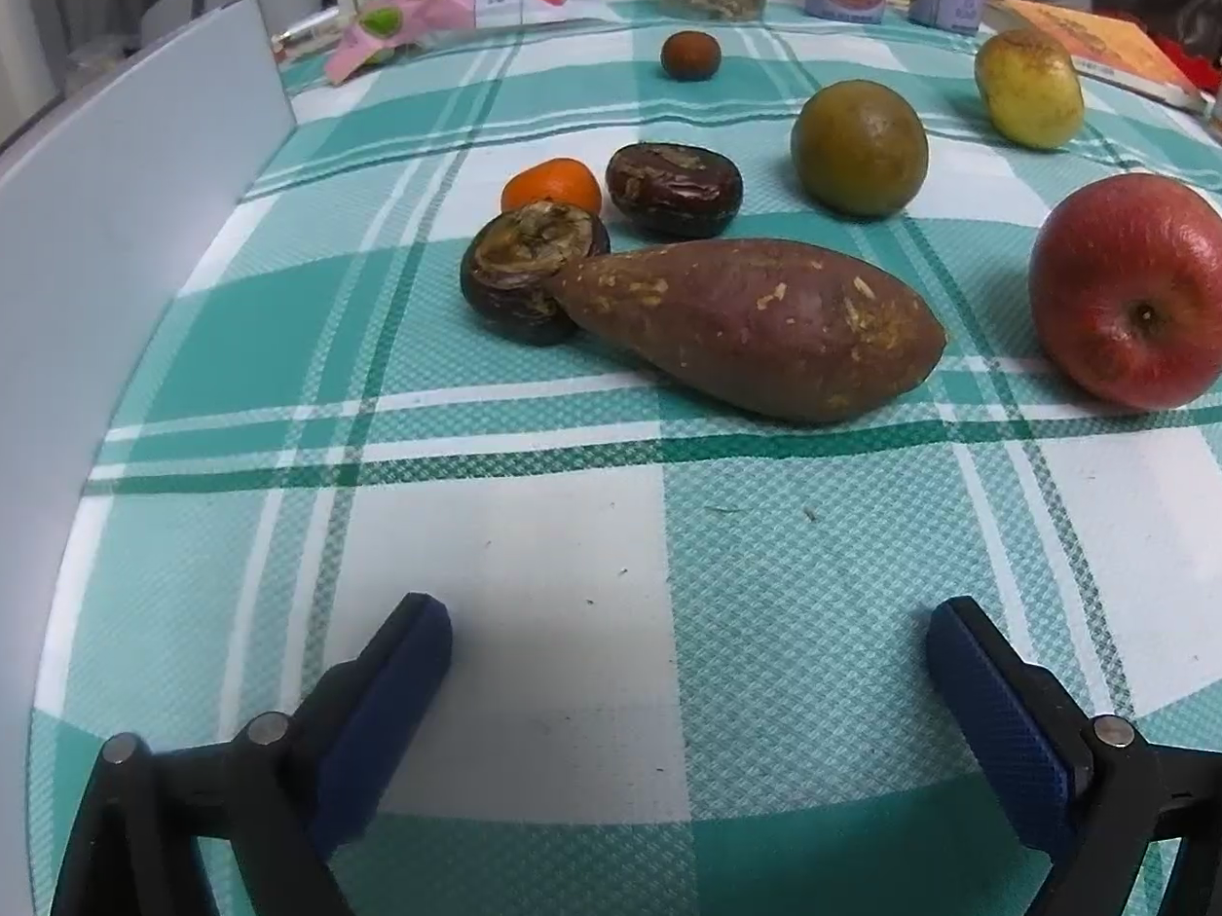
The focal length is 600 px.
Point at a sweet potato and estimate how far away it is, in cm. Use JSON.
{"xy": [748, 327], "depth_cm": 11.9}
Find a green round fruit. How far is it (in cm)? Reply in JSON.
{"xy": [859, 147], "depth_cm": 17.1}
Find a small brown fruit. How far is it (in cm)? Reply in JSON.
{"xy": [690, 55], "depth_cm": 26.3}
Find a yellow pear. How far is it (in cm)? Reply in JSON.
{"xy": [1027, 87], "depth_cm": 21.2}
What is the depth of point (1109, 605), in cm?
10.9
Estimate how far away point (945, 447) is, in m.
0.136
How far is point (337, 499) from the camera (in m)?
0.131
